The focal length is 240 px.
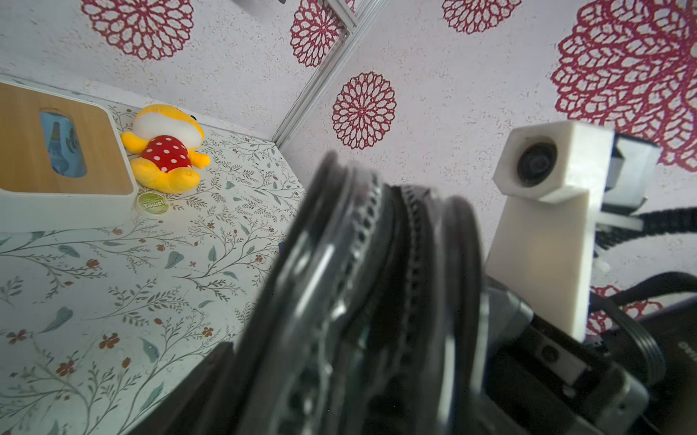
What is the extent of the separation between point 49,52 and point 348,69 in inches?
25.27

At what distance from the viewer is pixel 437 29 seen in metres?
0.603

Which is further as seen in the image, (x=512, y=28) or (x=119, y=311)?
(x=512, y=28)

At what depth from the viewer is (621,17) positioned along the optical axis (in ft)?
1.447

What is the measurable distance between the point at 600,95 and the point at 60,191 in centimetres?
85.5

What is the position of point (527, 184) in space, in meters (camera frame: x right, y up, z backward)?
(0.093, 0.014, -0.115)

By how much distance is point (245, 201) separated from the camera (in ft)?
1.818

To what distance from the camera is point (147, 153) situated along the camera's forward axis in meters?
0.396

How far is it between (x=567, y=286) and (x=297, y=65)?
765 millimetres

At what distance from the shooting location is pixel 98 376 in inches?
9.65

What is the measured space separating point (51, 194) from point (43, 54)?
1.079 ft

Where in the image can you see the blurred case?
(357, 281)

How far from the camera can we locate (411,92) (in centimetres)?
65.0

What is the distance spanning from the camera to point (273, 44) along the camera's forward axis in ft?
2.024

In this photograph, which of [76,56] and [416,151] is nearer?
[76,56]

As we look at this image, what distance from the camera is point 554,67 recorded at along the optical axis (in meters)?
0.495

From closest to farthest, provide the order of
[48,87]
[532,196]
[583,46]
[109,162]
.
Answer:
[532,196] < [109,162] < [48,87] < [583,46]

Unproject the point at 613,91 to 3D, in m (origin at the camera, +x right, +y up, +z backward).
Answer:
(0.526, 0.217, -0.454)
